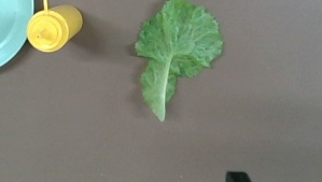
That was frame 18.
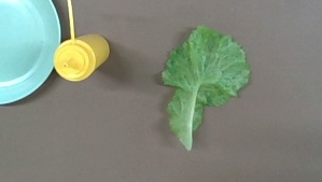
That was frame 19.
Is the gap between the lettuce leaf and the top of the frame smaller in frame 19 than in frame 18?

no

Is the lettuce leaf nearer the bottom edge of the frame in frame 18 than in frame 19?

no

